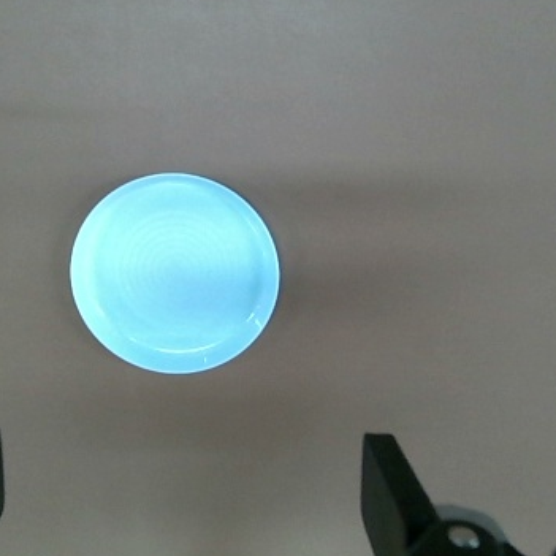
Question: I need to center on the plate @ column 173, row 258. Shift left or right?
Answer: To bring the tool in line with the plate @ column 173, row 258, nudge it left.

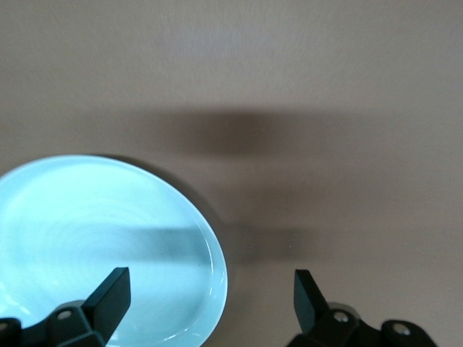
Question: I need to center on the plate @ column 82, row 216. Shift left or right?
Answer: To bring the tool in line with the plate @ column 82, row 216, nudge it left.

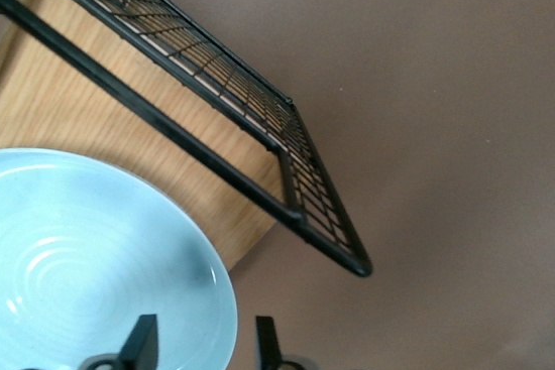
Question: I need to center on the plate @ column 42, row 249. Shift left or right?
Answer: To bring the tool in line with the plate @ column 42, row 249, nudge it left.

